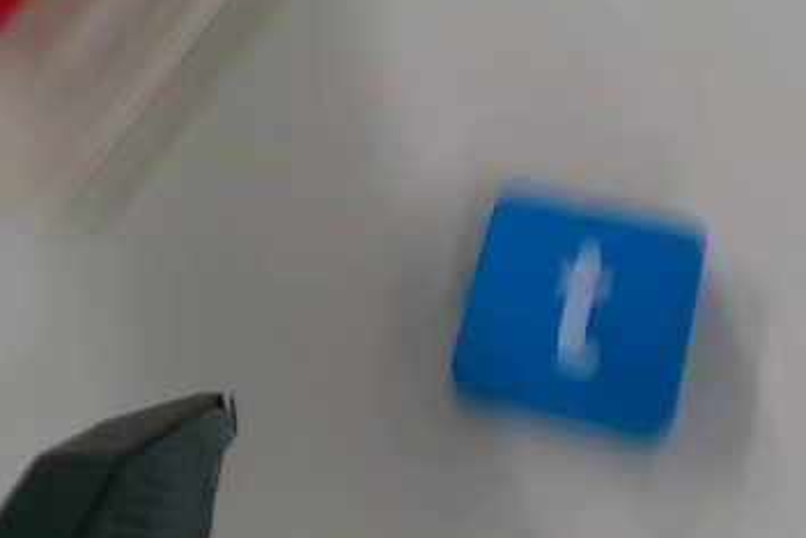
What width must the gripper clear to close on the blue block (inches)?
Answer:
1.3 in
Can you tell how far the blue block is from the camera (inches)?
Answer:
5.4 in
